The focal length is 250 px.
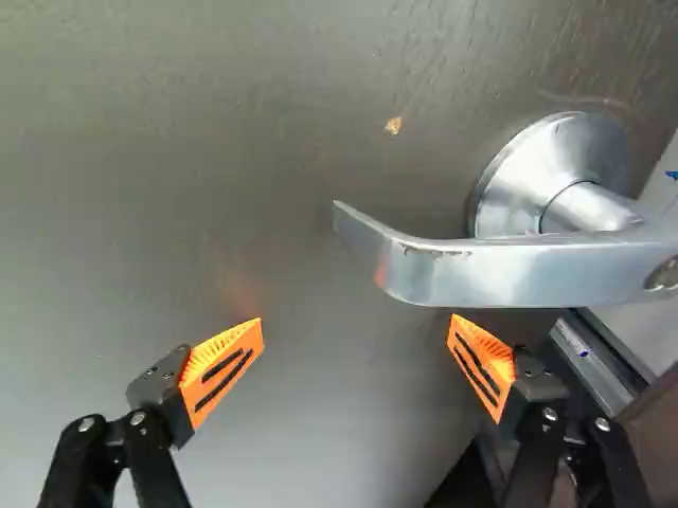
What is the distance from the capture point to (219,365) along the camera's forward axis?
13.8 centimetres

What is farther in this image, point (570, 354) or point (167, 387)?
point (570, 354)

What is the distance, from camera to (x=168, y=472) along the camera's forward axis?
3.25 inches

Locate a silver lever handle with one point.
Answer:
(509,271)

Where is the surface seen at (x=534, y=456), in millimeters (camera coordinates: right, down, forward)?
(66, 68, 88)

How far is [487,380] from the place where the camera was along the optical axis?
0.437 feet

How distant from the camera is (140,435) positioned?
9.3 centimetres

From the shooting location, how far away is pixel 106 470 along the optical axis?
9.1 centimetres

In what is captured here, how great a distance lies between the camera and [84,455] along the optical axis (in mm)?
85

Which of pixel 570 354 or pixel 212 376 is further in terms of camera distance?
pixel 570 354

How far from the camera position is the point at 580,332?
0.500 meters

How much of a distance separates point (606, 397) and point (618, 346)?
0.311ft

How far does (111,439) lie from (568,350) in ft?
2.164

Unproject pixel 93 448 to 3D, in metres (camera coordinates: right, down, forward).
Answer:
(-0.093, 0.067, 0.089)

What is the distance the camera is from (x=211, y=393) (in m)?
0.130

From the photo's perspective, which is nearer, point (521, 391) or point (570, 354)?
point (521, 391)

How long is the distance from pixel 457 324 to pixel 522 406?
6.7cm

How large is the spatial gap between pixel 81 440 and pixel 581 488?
0.192 metres
